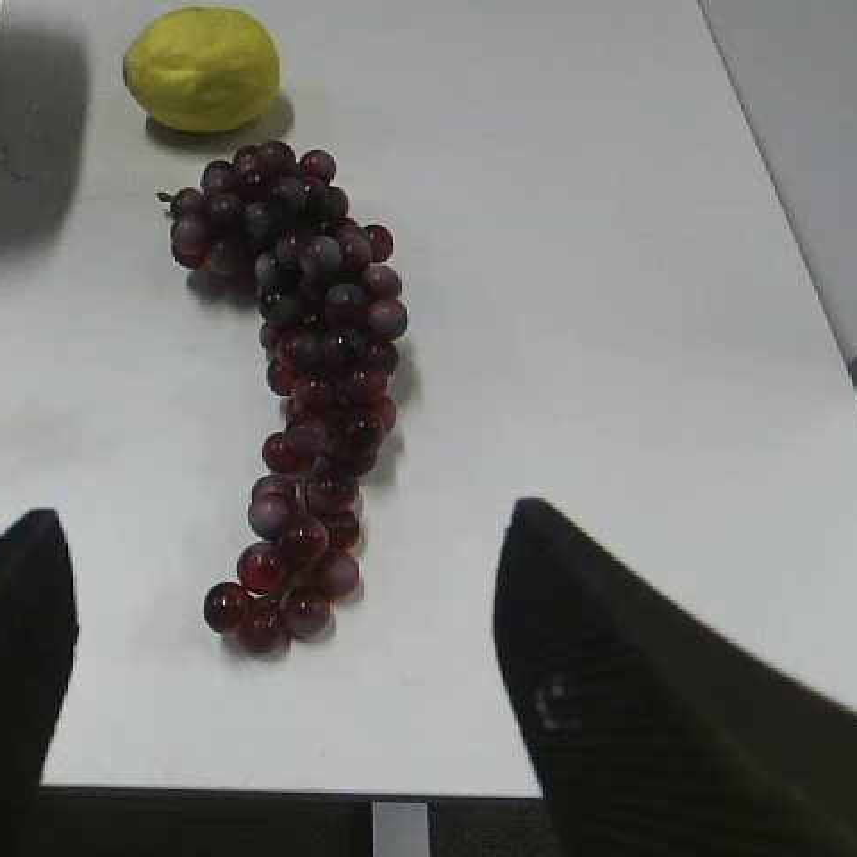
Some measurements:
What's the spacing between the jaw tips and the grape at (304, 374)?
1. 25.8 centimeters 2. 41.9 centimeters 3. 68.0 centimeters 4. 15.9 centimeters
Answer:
1. 25.8 centimeters
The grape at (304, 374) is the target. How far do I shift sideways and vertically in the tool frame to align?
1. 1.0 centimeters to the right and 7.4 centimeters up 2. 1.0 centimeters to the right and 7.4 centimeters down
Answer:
2. 1.0 centimeters to the right and 7.4 centimeters down
